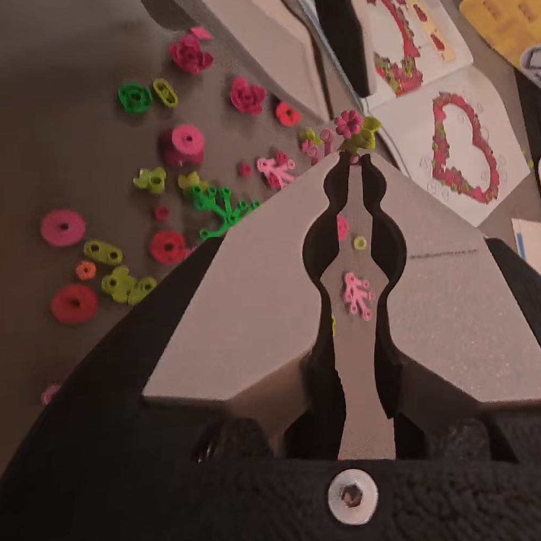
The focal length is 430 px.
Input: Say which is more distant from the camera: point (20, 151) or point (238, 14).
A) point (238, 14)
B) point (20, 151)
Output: B)
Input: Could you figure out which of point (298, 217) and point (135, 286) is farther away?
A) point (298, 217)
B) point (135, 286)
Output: B)
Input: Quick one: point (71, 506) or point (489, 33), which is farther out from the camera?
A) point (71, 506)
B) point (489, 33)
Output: B)
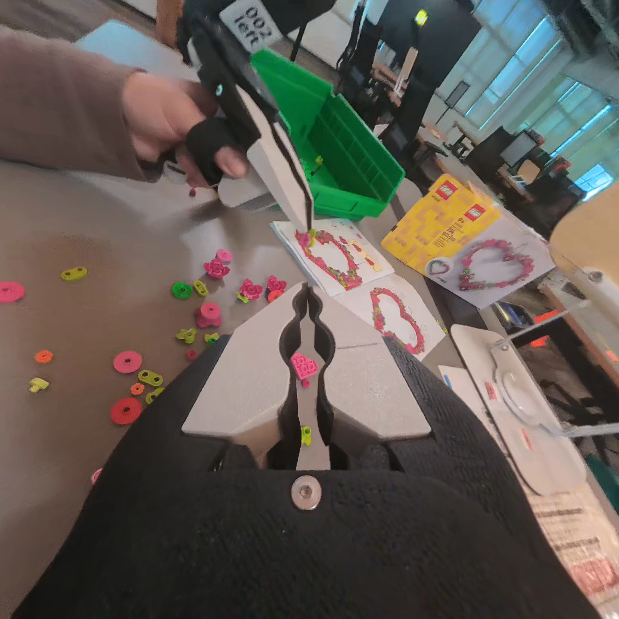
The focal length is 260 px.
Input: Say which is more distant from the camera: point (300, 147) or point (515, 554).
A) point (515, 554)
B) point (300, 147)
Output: B)
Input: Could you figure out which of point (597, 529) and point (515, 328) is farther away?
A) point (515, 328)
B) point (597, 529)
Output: A)
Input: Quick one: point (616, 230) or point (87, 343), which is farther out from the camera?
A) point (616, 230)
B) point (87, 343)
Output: A)
